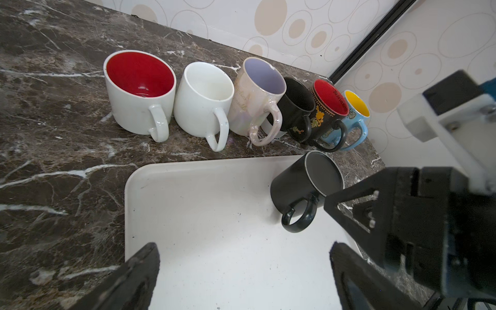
Towing the blue mug @ (354, 121) and the white ceramic mug @ (140, 76) away from the lens together, is the white ceramic mug @ (140, 76) the trailing one? yes
If a sonar at the camera pinged, whose echo would come back first, the blue mug @ (354, 121) or the white ceramic mug @ (140, 76)? the white ceramic mug
If paint floods the photo upward from the bottom, does the blue mug @ (354, 121) stay clear of it longer than the black mug @ (312, 179)? yes
To increase the gap between the white ceramic mug @ (140, 76) and the black mug @ (312, 179) by moving only the white ceramic mug @ (140, 76), do I sweep it left or right in the image? left
If you cropped inward from the left edge of this photo, which would be cut off first, the blue mug @ (354, 121) or the white ceramic mug @ (140, 76)? the white ceramic mug
